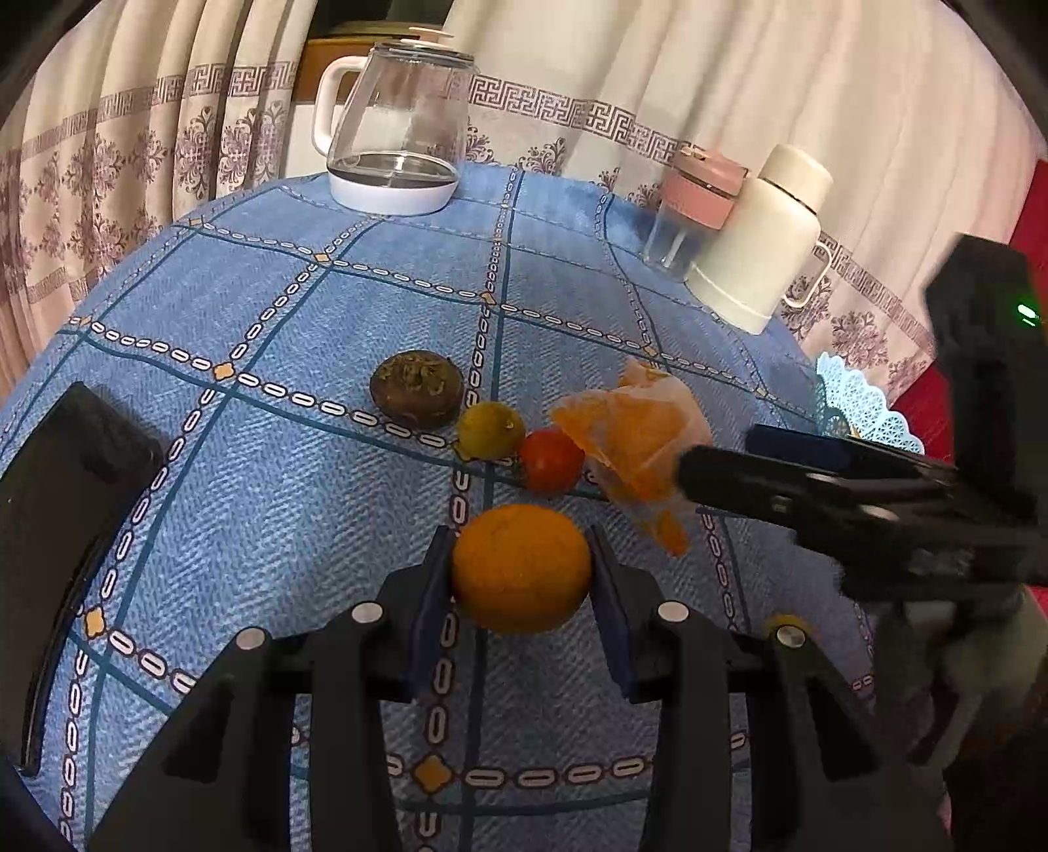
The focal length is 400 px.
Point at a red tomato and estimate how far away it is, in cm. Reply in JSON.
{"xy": [550, 460], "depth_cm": 15.8}
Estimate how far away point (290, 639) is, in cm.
6.7
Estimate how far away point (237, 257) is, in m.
0.21
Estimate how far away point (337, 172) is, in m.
0.33
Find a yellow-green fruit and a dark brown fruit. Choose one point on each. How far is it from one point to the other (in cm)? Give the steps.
Yellow-green fruit: pixel (491, 428), depth ≈ 16.4 cm
Dark brown fruit: pixel (416, 388), depth ≈ 16.6 cm
Gap in the image plane ≈ 3.7 cm
Depth gap = 16.6 − 16.4 = 0.2 cm
Total distance = √(gap in the image plane² + depth gap²) = √(3.7² + 0.2²) = 3.7 cm
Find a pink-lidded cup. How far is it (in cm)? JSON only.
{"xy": [690, 216], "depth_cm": 38.0}
